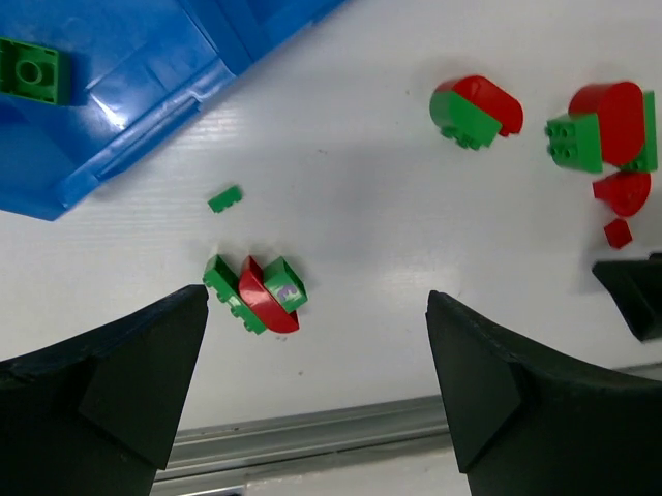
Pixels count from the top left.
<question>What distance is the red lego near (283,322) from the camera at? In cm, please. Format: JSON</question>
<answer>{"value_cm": 31.2}</answer>
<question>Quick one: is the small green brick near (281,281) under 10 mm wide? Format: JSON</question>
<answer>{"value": false}</answer>
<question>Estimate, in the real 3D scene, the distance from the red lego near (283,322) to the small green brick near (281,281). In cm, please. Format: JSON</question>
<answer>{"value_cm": 3.4}</answer>
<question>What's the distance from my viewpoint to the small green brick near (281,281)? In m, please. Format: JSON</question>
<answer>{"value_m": 0.301}</answer>
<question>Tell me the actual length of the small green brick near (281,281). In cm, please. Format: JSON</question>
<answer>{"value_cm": 3.9}</answer>
